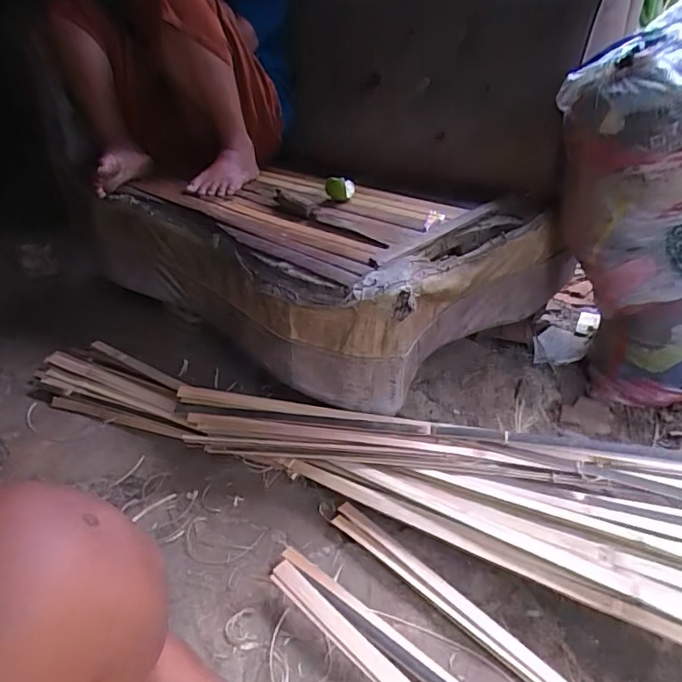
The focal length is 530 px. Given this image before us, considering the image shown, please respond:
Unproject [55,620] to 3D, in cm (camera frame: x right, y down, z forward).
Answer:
(-12.5, 12.2, 23.1)

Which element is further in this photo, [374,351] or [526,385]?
[526,385]

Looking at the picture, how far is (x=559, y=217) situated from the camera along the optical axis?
101.9cm

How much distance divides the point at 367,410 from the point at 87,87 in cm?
93.3

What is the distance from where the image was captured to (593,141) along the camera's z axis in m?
0.848

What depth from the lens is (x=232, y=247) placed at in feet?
2.976

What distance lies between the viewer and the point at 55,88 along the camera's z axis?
1220mm

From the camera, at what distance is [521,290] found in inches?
44.02

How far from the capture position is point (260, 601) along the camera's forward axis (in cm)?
68.2

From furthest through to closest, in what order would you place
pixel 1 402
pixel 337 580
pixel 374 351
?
1. pixel 1 402
2. pixel 374 351
3. pixel 337 580

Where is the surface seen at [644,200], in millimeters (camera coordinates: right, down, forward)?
(494, -228, 859)

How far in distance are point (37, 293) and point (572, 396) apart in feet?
4.733

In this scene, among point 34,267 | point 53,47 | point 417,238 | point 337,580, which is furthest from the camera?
point 34,267

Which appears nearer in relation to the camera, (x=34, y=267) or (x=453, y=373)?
(x=453, y=373)

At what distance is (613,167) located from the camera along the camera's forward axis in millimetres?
826

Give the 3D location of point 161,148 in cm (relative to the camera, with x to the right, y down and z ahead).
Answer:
(-42.9, -46.1, 126.1)

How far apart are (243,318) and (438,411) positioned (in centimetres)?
41.0

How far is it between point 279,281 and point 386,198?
1.238 ft

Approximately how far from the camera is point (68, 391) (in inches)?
39.61

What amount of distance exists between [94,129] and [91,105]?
0.157 ft

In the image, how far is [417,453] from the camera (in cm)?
80.9

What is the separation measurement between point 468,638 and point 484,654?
0.025 m

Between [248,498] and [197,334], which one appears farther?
[197,334]
